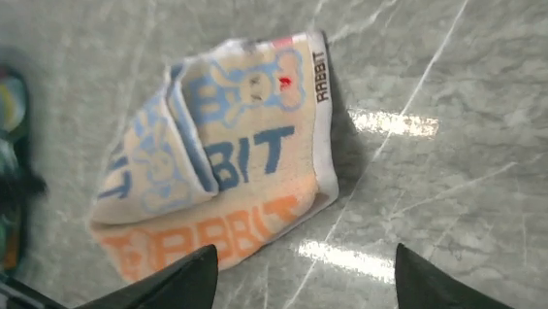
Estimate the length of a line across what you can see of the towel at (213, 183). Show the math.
True span ≈ 18.6 cm
Edges: (196, 56), (225, 268)
Span in the image = √((225 - 196)² + (268 - 56)²) = 214 px
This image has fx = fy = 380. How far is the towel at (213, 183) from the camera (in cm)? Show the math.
Depth = focal length · true span / span in the image = 380 · 18.6 / 214 = 33.0 cm
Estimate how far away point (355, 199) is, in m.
0.30
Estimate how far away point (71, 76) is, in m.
0.47
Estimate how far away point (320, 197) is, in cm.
28.1
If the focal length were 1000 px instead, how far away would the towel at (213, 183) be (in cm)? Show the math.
Depth = focal length · true span / span in the image = 1000 · 18.6 / 214 = 86.9 cm
